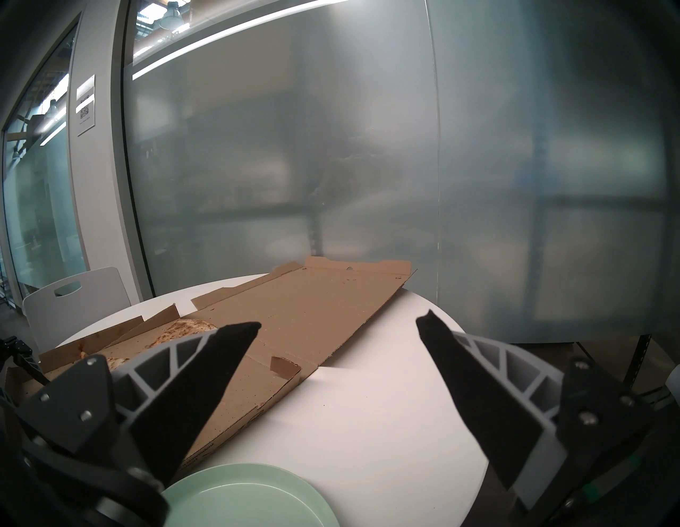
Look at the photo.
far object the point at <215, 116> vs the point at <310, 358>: The point at <215, 116>.
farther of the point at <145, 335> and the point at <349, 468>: The point at <145, 335>.
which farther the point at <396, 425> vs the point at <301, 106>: The point at <301, 106>.
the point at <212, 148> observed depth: 37.7 inches.
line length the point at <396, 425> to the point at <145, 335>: 21.6 inches.
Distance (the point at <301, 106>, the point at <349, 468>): 37.1 inches.
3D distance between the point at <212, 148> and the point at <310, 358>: 36.0 inches.
